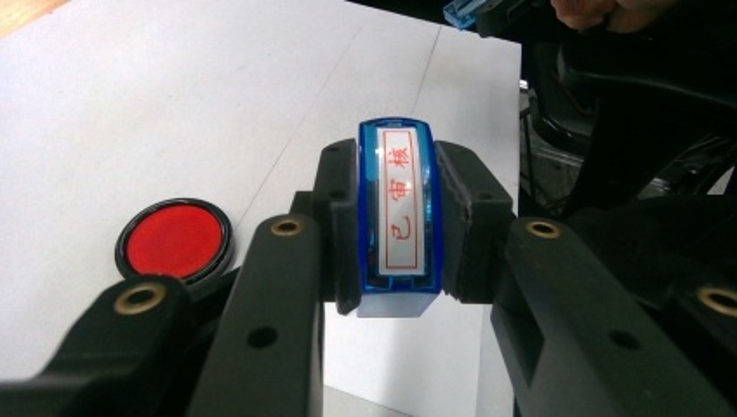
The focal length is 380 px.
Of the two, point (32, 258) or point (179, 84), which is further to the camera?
point (179, 84)

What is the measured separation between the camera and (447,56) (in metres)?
0.44

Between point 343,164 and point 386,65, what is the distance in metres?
0.34

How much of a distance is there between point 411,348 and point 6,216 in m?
0.28

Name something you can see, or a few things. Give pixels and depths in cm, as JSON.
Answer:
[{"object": "blue stamp", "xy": [397, 216], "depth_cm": 10.0}]

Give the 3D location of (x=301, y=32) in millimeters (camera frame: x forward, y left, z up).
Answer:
(430, 77, 202)

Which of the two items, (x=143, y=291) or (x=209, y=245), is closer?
(x=143, y=291)

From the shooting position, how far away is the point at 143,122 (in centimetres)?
31.2

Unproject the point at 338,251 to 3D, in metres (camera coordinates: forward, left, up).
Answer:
(0.089, 0.007, -0.010)

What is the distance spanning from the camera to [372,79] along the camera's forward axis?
15.44 inches

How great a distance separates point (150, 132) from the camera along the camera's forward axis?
1.003 ft

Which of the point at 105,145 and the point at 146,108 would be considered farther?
the point at 146,108

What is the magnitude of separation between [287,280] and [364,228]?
3.7 centimetres

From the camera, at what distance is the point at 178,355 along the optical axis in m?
0.06

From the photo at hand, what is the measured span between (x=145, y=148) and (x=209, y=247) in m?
0.12

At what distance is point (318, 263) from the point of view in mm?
71

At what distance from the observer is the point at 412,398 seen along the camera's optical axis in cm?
21.1

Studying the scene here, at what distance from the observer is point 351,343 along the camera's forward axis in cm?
22.5
